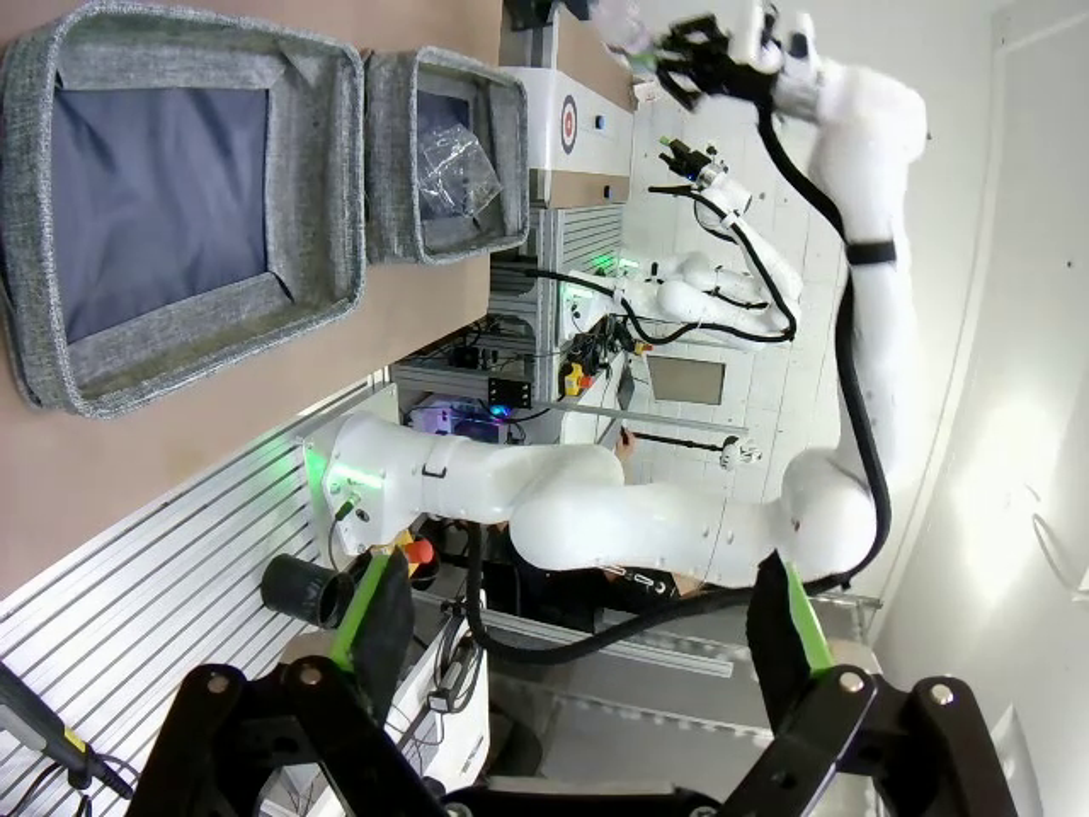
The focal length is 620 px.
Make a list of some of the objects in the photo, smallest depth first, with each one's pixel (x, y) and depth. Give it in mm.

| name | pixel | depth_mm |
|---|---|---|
| gray fabric basket | [315, 251] | 481 |
| gray fabric basket | [397, 232] | 560 |
| clear plastic bag | [455, 174] | 717 |
| black cup | [320, 596] | 719 |

